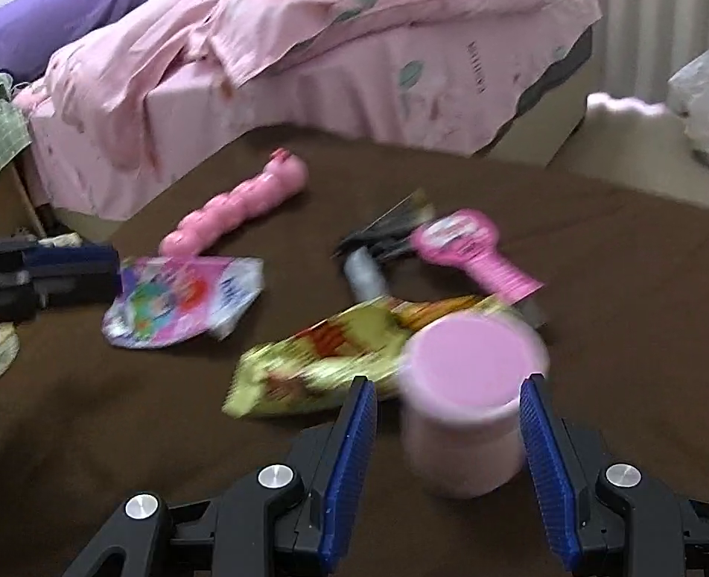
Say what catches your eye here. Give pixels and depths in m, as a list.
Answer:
- pink cup (469, 408): 0.146 m
- pink bed (335, 42): 0.488 m
- pink segmented toy (238, 210): 0.353 m
- pink hairbrush (469, 251): 0.277 m
- yellow-green wrapper (328, 363): 0.220 m
- pink-purple snack wrapper (179, 296): 0.293 m

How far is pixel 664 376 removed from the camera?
0.669ft

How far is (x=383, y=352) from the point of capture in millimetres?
233

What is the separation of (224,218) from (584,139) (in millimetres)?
1541

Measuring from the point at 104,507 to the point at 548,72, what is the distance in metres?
1.203

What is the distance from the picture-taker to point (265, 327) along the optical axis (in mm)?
277

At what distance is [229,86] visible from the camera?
544 millimetres

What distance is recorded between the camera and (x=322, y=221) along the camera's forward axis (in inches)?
13.82

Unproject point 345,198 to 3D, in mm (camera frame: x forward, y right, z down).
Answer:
(371, -9, -72)

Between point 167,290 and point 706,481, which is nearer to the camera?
point 706,481

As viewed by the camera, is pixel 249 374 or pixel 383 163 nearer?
pixel 249 374

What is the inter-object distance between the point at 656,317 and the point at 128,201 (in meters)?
1.057

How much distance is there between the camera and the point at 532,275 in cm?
27.7

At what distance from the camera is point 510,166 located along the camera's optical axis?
37.7 centimetres

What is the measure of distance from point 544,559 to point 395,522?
0.066m

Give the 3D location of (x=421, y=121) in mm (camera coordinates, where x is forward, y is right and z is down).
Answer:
(607, 87, -232)

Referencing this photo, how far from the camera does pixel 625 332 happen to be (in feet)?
0.758

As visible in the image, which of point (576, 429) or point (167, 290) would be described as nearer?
point (576, 429)
